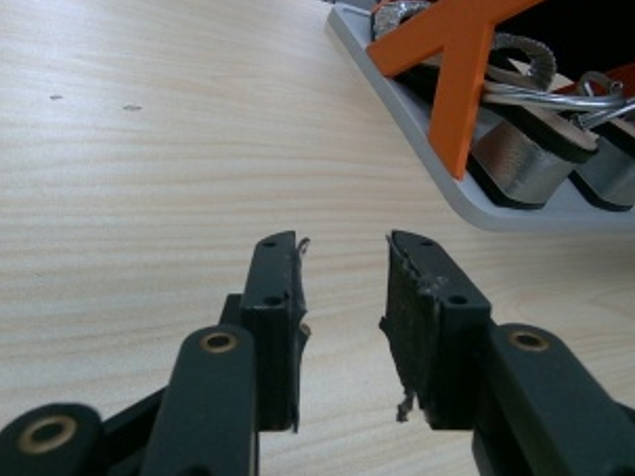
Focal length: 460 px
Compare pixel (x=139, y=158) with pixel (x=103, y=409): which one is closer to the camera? pixel (x=103, y=409)
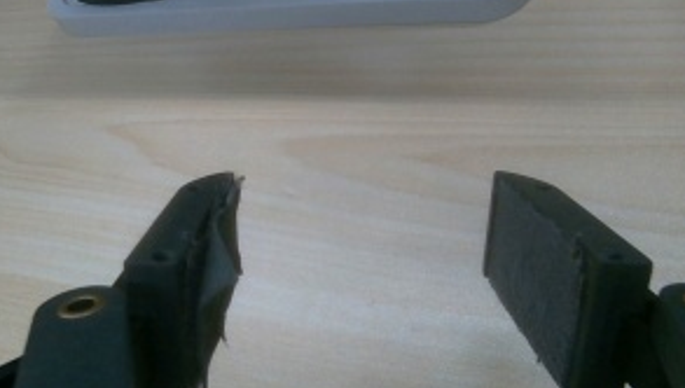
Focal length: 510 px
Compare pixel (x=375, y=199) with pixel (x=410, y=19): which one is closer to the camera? pixel (x=375, y=199)
